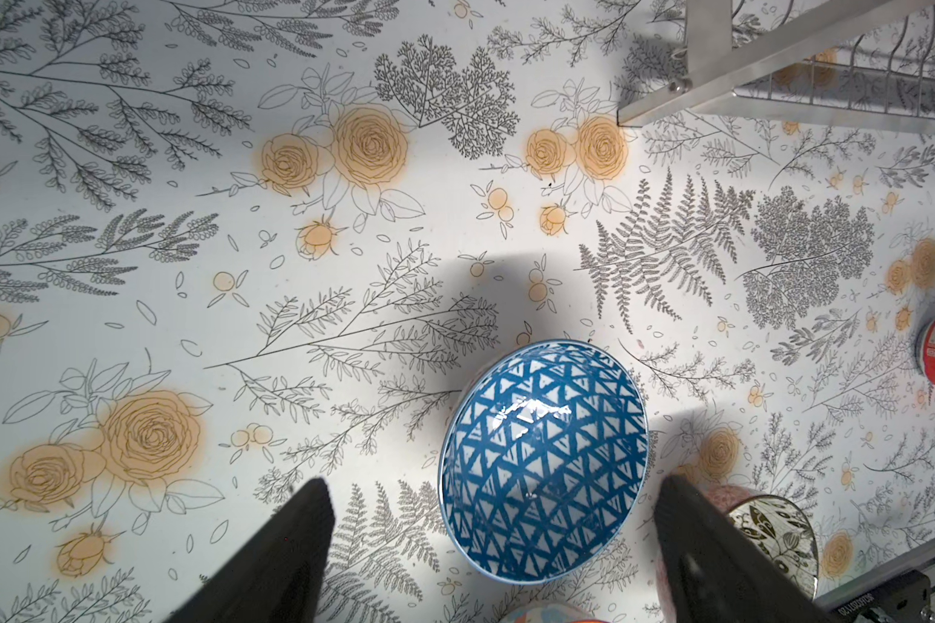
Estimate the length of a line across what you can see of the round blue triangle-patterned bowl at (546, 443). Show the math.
Actual size ≈ 10.9 cm
Edges: (451, 422), (635, 500)
Apparent size = √((635 − 451)² + (500 − 422)²) = 200 px
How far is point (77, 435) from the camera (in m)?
0.190
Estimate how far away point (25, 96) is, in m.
0.177
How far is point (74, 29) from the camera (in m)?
0.181
